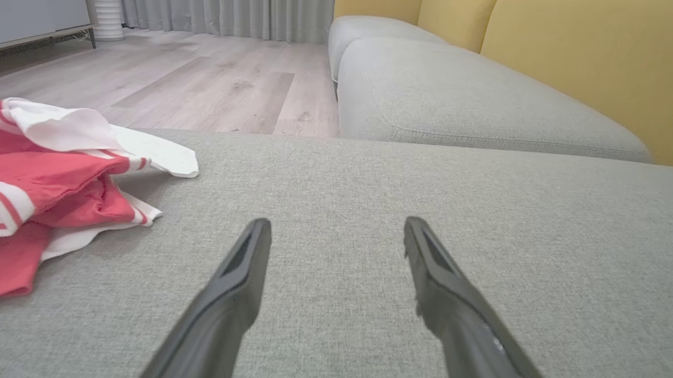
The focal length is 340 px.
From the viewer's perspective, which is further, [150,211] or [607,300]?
[150,211]

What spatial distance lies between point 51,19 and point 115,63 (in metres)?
0.427

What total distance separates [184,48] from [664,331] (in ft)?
10.041

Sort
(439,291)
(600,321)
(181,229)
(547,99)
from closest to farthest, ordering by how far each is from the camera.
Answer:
(439,291), (600,321), (181,229), (547,99)

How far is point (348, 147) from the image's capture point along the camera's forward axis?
0.391 metres

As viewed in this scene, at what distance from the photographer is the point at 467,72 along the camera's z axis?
2.896 ft

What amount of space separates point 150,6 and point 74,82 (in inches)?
78.34

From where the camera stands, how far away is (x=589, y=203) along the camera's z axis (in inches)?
11.84

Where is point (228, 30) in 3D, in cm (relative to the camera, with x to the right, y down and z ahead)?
(-105.7, -155.0, 336.2)

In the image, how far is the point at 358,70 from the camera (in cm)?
103.2

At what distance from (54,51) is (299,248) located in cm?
291.8

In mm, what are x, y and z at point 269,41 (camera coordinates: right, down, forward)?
(-631, -1400, 3276)

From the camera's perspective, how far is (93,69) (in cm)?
194.3

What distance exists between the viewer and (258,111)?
5.126ft

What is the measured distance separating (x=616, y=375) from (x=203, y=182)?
29.8 centimetres

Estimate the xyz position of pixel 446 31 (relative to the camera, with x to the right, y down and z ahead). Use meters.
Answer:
(0.606, -0.865, 1.896)

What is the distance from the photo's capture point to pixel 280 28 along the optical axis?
3.359 meters

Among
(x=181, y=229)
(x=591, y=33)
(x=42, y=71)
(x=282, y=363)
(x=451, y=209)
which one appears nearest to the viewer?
(x=282, y=363)

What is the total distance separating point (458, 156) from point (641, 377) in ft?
0.875

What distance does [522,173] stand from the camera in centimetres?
35.2

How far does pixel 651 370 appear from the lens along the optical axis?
0.166 meters

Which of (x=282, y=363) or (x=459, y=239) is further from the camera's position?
(x=459, y=239)
